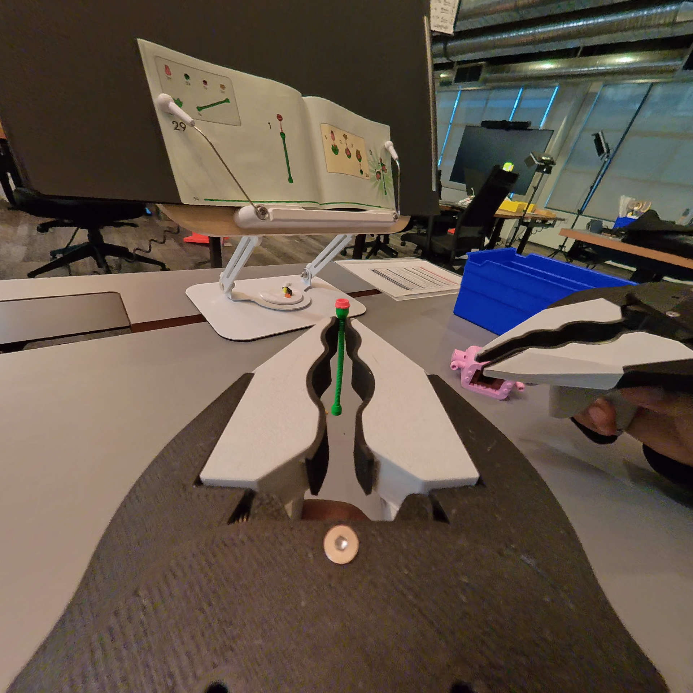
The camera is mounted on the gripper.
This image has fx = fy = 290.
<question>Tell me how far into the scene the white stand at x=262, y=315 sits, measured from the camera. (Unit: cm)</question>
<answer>38.1 centimeters</answer>
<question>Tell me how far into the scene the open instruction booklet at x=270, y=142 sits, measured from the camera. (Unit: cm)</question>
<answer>25.7 centimeters</answer>
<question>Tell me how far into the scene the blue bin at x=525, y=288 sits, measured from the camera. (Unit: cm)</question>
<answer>40.6 centimeters</answer>
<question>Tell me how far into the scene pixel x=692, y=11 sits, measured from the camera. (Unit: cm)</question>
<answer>305.3 centimeters</answer>
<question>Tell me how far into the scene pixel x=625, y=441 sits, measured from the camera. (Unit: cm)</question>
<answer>29.3 centimeters</answer>
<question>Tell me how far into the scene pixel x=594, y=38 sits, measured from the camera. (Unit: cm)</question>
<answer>379.0 centimeters</answer>
